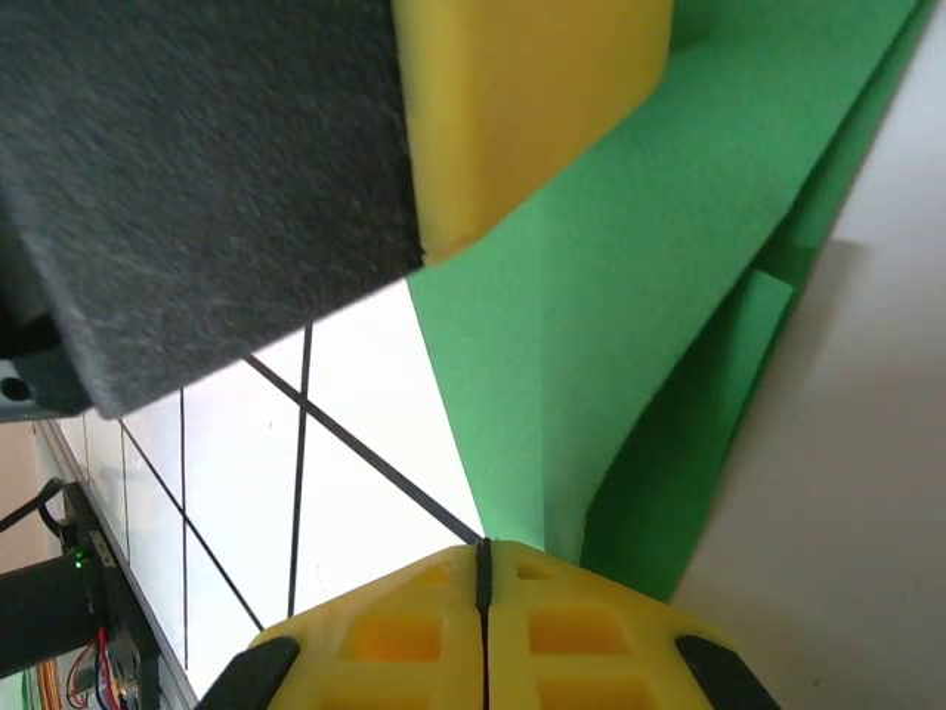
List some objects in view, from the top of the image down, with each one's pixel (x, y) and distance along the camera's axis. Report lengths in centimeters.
green paper: [549, 337], 9.9 cm
green paper: [648, 516], 8.7 cm

